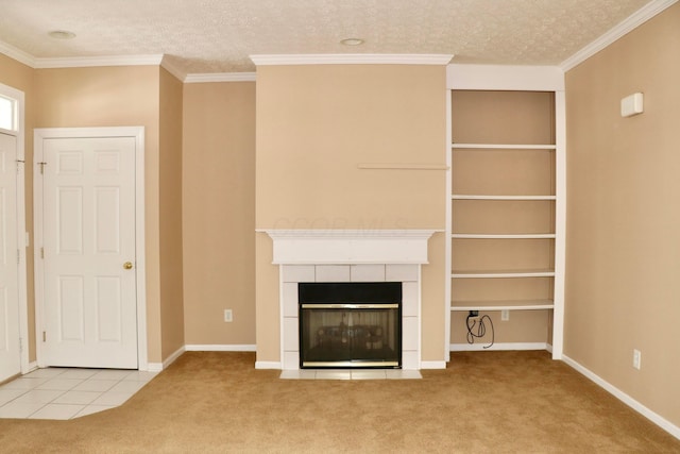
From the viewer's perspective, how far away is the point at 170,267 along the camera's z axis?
166 inches

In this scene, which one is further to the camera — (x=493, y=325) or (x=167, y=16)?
(x=493, y=325)

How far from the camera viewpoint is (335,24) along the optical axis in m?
3.27

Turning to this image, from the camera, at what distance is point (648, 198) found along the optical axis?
10.1ft

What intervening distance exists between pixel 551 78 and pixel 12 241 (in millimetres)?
4590

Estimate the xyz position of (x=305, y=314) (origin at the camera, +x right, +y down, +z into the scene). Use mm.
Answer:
(-285, 720, 4027)

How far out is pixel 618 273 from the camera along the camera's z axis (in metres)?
3.39

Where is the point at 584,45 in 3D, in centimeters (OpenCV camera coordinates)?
(185, -137, 368)

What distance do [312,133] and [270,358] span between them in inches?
74.4

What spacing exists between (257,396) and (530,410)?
1850 millimetres

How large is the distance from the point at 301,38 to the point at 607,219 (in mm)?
2573

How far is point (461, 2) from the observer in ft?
9.62

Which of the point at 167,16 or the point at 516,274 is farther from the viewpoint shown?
the point at 516,274

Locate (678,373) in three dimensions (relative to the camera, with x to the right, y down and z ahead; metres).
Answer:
(1.95, 0.84, 2.80)

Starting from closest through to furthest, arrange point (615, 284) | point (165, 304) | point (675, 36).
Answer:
point (675, 36) < point (615, 284) < point (165, 304)

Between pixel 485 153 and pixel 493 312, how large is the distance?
1472 mm

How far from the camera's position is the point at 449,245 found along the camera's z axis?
409 cm

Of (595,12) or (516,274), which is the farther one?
(516,274)

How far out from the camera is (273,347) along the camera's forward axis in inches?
159

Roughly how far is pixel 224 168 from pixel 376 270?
171cm

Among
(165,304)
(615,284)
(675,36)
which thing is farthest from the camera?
(165,304)

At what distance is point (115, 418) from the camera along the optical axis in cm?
309

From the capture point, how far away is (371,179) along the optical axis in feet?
13.0
